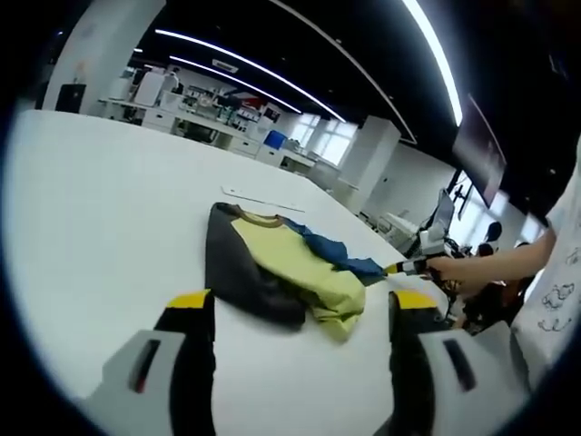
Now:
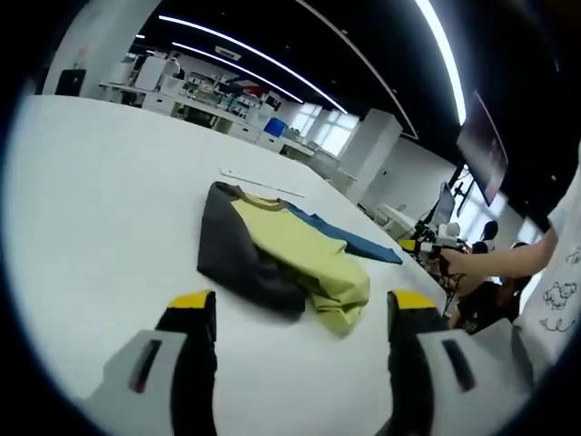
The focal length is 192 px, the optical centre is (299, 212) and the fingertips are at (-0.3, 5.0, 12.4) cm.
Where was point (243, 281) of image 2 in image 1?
[248, 298]
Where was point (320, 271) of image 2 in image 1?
[317, 284]
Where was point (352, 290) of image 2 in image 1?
[348, 300]
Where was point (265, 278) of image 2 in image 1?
[268, 295]
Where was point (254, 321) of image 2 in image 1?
[257, 333]
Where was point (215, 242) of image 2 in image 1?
[219, 262]
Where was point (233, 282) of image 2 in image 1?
[238, 299]
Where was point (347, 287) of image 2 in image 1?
[343, 298]
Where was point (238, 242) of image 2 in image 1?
[240, 262]
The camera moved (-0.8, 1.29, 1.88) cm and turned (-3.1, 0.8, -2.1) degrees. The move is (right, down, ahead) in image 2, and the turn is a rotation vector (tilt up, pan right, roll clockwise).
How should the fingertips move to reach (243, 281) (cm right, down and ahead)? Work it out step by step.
Match in image 1: (248, 298)
Lens distortion: small
Corrected for the turn = (248, 298) rotated by (3.1, -0.8, 2.1) degrees = (243, 284)
Parallax in y = 284 - 281 = 3 px, too small to triangulate
Depth by eye: about 18.8 cm
Right of the camera: about -5.9 cm
Down from the camera: about 7.3 cm
Offset = (right, down, depth) - fingertips = (-5.9, 7.3, 18.8) - (-0.3, 5.0, 12.4) = (-5.6, 2.3, 6.4) cm
Between the fingers? no
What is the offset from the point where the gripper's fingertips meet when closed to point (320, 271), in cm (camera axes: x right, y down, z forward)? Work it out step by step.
Match in image 1: (317, 284)
Lens distortion: small
Corrected for the turn = (317, 284) rotated by (3.1, -0.8, 2.1) degrees = (312, 273)
Parallax in x = 312 - 320 = -8 px, too small to triangulate
Depth by eye: about 22.2 cm
Right of the camera: about 2.5 cm
Down from the camera: about 7.0 cm
Offset = (right, down, depth) - fingertips = (2.5, 7.0, 22.2) - (-0.3, 5.0, 12.4) = (2.8, 2.0, 9.8) cm
Between the fingers? no
